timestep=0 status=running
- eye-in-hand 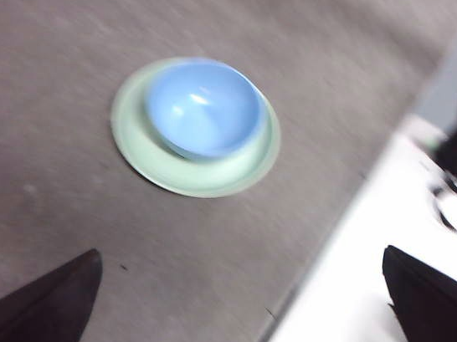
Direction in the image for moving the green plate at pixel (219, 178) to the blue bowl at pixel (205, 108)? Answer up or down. up
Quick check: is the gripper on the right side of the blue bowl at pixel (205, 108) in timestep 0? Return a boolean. True
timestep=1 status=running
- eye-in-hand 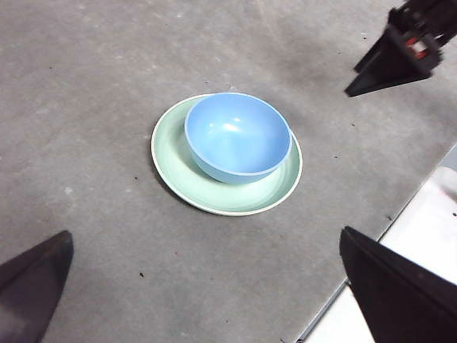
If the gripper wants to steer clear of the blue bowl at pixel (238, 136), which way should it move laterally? left
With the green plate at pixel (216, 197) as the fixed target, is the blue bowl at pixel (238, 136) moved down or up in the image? down
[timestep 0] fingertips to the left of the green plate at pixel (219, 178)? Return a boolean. False
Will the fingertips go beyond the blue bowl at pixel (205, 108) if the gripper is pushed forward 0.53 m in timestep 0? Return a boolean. True
